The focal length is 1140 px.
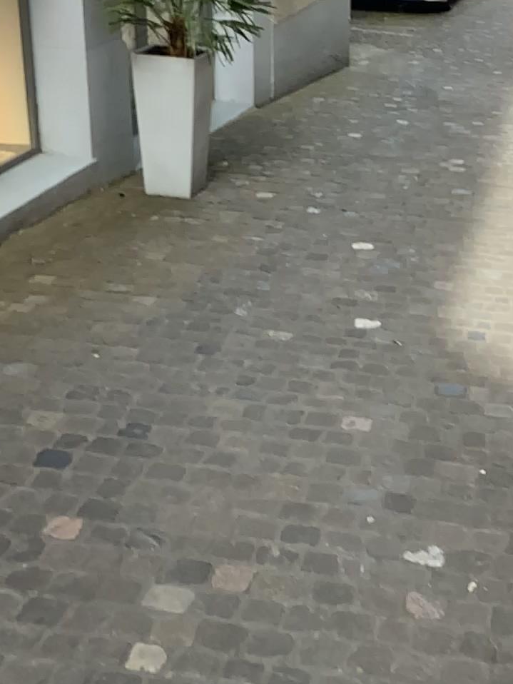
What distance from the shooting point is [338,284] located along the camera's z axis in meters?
4.62

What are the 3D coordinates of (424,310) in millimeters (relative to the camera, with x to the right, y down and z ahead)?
(641, -118, 4359)

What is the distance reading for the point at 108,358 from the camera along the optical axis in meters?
3.89

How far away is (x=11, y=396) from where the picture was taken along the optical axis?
3.61 m

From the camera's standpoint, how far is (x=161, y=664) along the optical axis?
2.46 m

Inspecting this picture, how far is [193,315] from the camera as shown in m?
4.26

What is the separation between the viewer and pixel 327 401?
362 centimetres

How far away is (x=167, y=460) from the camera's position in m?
3.24

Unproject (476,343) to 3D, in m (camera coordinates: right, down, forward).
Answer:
(0.79, 0.00, 4.08)

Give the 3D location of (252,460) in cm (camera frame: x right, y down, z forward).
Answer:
(-1, 33, 325)

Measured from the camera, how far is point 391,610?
2.63 meters

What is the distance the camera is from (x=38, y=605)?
264cm
